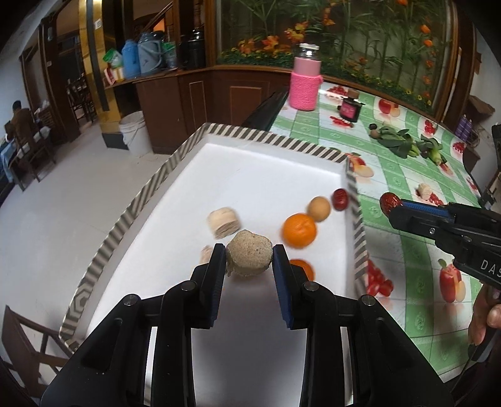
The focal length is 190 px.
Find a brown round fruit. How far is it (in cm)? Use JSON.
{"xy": [319, 208], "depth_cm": 19.7}
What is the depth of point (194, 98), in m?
1.23
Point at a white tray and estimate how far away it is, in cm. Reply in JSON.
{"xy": [247, 361], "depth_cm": 11.6}
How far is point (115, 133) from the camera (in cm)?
157.1
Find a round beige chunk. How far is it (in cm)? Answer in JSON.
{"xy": [249, 252], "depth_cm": 11.1}
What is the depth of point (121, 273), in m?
0.15
